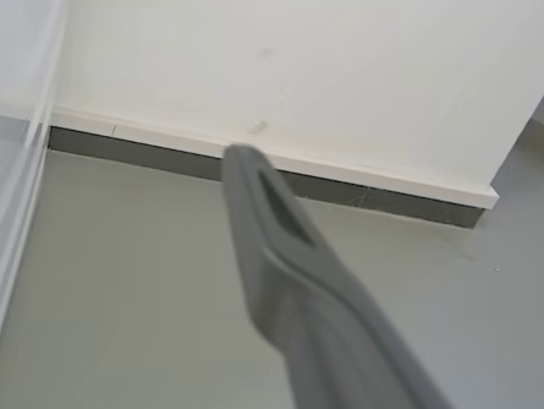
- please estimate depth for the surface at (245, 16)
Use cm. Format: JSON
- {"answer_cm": 82.9}
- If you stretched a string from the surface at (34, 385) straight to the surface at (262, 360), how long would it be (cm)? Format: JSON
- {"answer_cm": 26.1}
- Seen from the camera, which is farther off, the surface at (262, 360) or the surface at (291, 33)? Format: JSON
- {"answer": "surface at (291, 33)"}
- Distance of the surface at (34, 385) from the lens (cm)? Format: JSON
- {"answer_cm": 60.4}
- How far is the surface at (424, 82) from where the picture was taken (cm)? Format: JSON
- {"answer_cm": 92.3}
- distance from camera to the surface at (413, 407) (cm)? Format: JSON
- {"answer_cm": 7.3}
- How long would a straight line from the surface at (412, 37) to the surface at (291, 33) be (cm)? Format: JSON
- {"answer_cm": 16.0}
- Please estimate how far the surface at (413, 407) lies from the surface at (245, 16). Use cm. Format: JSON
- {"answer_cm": 80.6}
